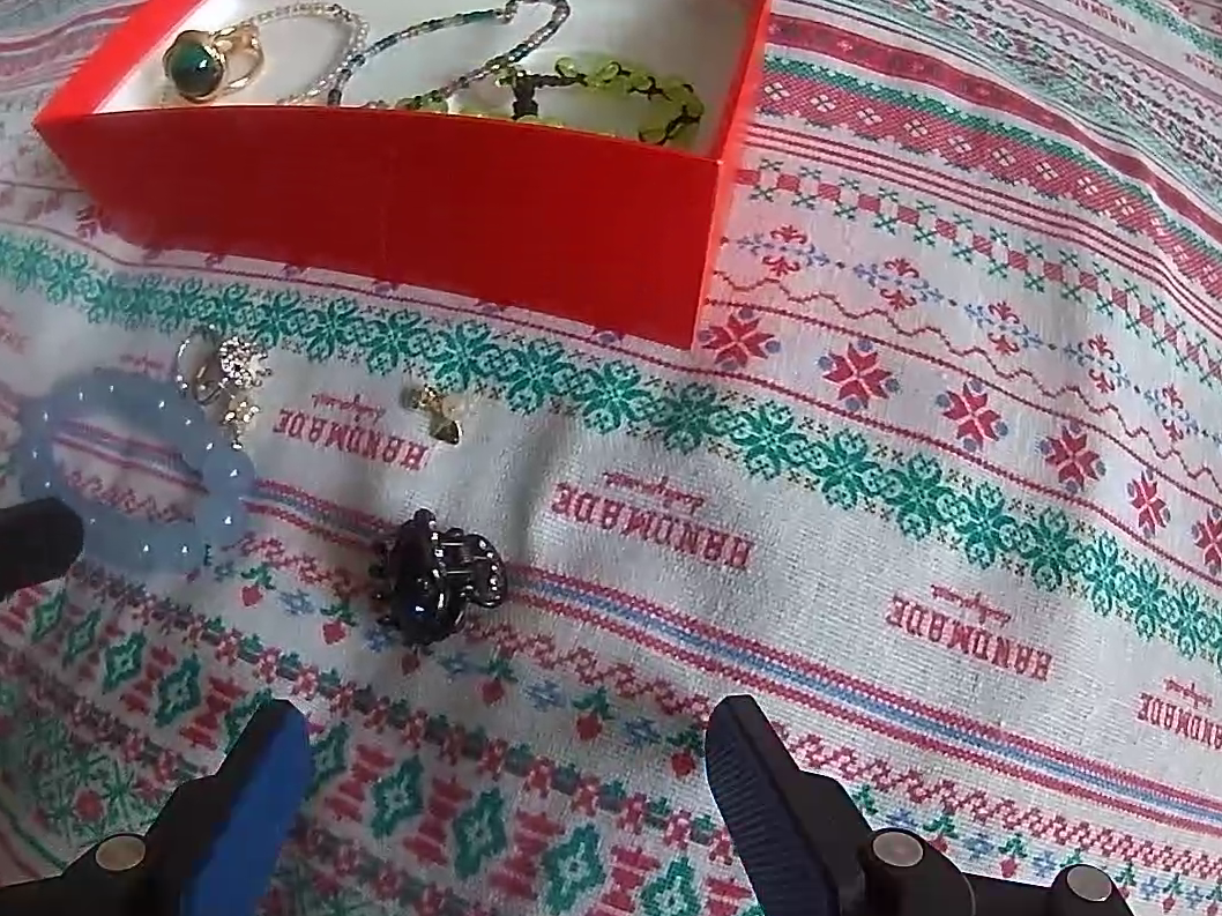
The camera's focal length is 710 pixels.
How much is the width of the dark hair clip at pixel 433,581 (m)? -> Roughly 0.023 meters.
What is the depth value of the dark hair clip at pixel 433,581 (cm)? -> Close to 13.3 centimeters.
